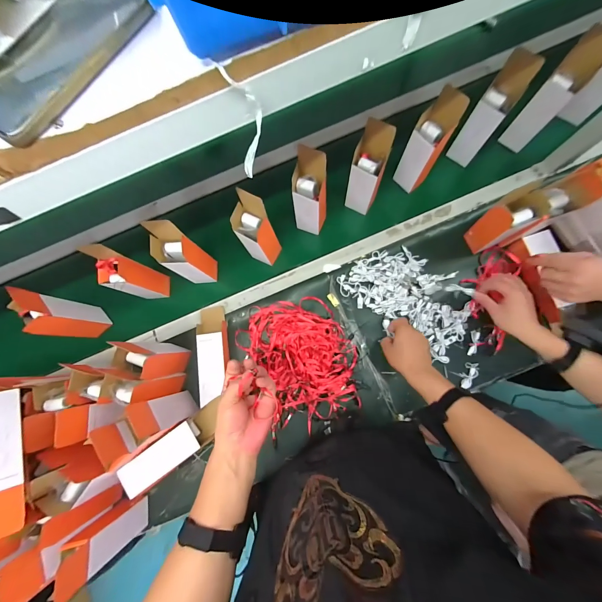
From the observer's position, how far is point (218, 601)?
1.065 ft

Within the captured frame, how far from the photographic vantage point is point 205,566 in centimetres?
33.7

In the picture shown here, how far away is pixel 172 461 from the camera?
2.198ft

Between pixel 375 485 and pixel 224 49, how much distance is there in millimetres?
455

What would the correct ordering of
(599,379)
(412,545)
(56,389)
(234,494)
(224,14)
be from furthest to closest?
(56,389), (599,379), (234,494), (412,545), (224,14)

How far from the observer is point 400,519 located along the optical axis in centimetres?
29.2

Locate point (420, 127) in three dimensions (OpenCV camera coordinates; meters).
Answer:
(0.260, -0.377, 0.615)

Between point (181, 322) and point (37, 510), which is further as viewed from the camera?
point (181, 322)

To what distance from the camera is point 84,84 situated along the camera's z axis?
0.714 ft

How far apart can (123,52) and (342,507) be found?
0.472 m

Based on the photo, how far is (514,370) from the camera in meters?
0.672

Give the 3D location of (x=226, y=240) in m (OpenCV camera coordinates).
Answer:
(-0.233, -0.190, 0.885)

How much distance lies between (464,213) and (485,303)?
27.8cm

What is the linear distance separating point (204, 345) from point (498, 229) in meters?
0.701

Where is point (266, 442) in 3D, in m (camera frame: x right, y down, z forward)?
(-0.083, 0.341, 0.682)

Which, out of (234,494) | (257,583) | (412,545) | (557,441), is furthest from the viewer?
(557,441)

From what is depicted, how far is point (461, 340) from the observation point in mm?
688

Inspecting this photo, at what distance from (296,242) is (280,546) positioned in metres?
0.728

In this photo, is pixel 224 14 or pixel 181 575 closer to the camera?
pixel 224 14

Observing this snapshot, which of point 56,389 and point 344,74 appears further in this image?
point 56,389

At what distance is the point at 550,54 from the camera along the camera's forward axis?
2.471 feet

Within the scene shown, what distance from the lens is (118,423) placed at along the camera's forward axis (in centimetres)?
55.3

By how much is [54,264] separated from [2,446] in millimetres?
555
